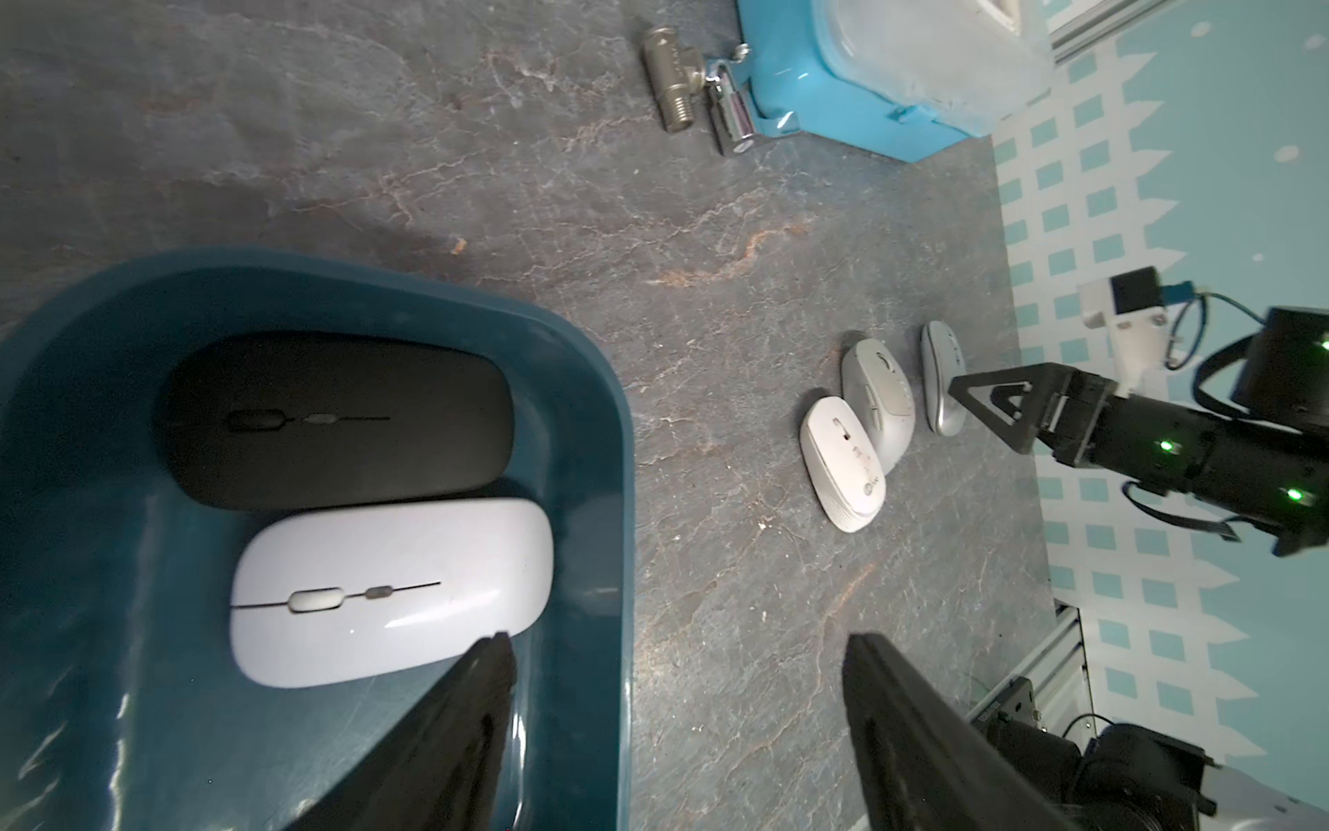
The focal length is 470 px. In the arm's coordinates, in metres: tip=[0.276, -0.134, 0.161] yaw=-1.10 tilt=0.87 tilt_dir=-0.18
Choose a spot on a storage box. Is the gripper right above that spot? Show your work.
Storage box: pixel (619, 503)
Where the gripper would land: (500, 580)
Offset right in the picture ≈ 0.035 m
Offset up in the picture ≈ 0.029 m
Picture right, in the arm's axes = (cos(yaw), sin(yaw)) = (cos(-1.10), sin(-1.10)) = (0.454, -0.891)
Picture up, in the arm's axes = (-sin(yaw), cos(yaw)) = (0.891, 0.454)
Move = offset right * picture right + offset up * picture up = 0.035 * (0.454, -0.891) + 0.029 * (0.891, 0.454) = (0.042, -0.018) m
New position = tip + move = (0.276, -0.134) + (0.042, -0.018) = (0.318, -0.152) m
Distance to move = sqrt(0.042^2 + (-0.018)^2) = 0.046 m
Lined up (within 0.02 m)? 0.046 >= 0.02, so no
